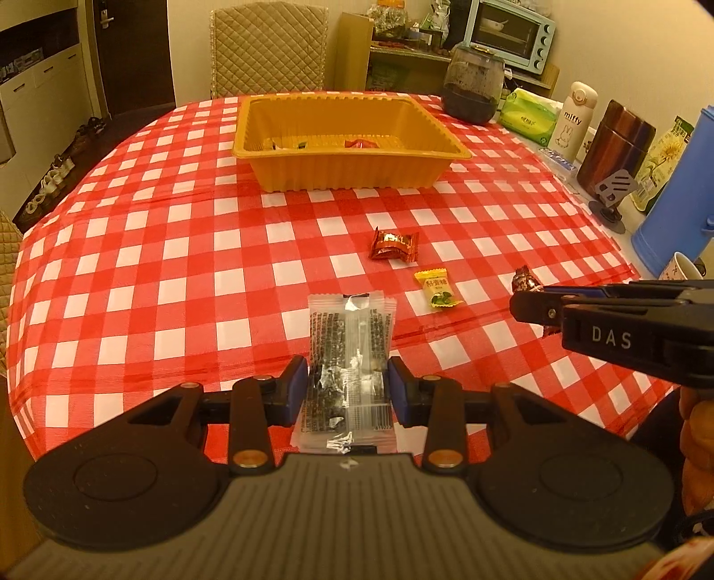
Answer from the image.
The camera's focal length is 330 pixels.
Note to self: check how much farther point (x=68, y=244) is from the camera than point (x=362, y=439).
=> around 15.3 cm
How much distance separates the camera from point (x=201, y=164)?
=> around 41.0 cm
Looking at this photo, what's the depth of point (x=364, y=138)?
=> around 49.7 cm
Where along the depth axis is point (x=619, y=178), counting from the camera?
=> around 41.4 cm
Checking: how far is point (x=305, y=105) from my camera right now?
=> around 45.6 cm
